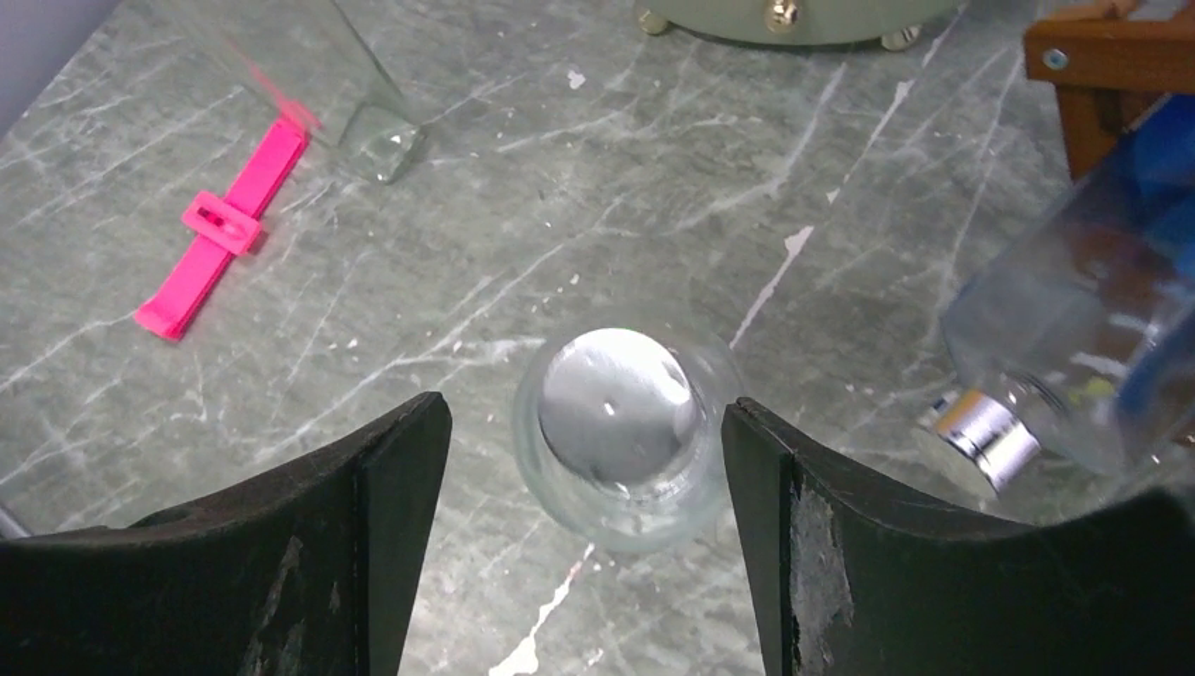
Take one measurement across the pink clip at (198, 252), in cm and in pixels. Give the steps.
Physical span ≈ 15.9 cm
Endpoints: (142, 326), (296, 128)
Span in the image = √((296 - 142)² + (326 - 128)²) = 251 px
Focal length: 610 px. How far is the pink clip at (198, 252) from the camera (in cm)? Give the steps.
Distance from the camera = focal length · physical span / span in the image = 610 · 15.9 / 251 = 38.6 cm
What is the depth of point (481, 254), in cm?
38.4
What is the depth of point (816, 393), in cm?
35.2
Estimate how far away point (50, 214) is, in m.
0.416
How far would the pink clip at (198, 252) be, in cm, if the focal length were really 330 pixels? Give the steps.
Distance from the camera = focal length · physical span / span in the image = 330 · 15.9 / 251 = 20.9 cm
